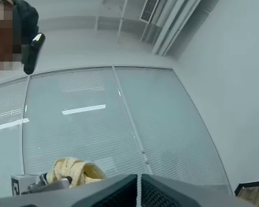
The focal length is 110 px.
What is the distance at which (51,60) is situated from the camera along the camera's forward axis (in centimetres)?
143.3

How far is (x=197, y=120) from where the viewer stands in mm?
1413

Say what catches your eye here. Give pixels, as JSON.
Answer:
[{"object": "yellow clothing", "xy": [74, 171]}]

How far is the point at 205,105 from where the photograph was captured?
4.935ft

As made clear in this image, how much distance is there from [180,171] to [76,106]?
4.237 feet

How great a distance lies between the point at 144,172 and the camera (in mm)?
871

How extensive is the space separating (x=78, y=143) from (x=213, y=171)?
5.285 feet

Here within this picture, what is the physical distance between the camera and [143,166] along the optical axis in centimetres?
90.6

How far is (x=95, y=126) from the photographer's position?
1.047 m

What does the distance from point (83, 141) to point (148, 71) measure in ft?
4.516

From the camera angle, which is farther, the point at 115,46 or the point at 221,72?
the point at 115,46

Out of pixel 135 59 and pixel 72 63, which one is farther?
pixel 135 59

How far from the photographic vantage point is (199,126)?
4.472ft

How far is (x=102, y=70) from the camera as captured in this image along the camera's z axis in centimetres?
152.0

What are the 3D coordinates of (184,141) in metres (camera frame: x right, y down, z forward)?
(0.660, 0.439, 1.167)

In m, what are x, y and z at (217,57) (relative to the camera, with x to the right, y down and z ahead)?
(1.265, -0.737, 1.339)

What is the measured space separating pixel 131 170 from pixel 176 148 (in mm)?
558

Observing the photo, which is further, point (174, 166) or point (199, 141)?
point (199, 141)
